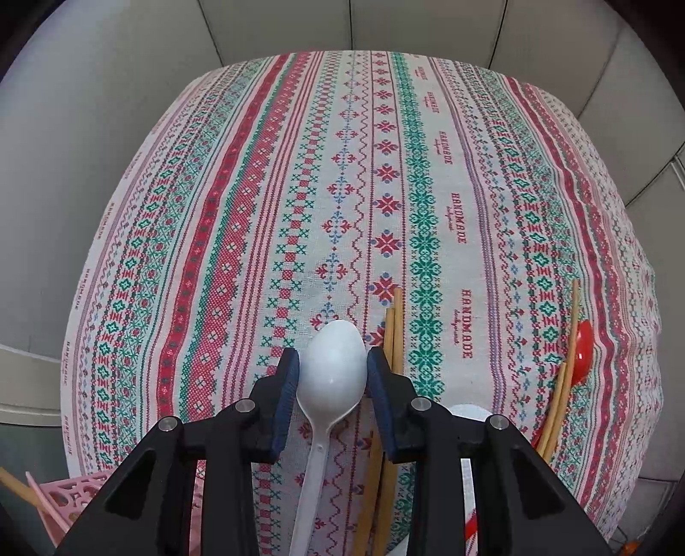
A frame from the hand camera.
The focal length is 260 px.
Prompt: The spot at <305, 472> — depth? I need it in cm. Leave out the unit.
Response: 11.5

Prompt: The spot at <254, 308> — depth? I need it in cm. Leave out the unit.
Response: 14.9

Prompt: The spot at <252, 273> — depth? I need it in cm. Leave out the unit.
Response: 15.6

Prompt: The spot at <267, 116> — depth? I need it in cm. Leave out the unit.
Response: 20.3

Prompt: The spot at <409, 103> — depth? I need it in cm. Leave out the unit.
Response: 19.9

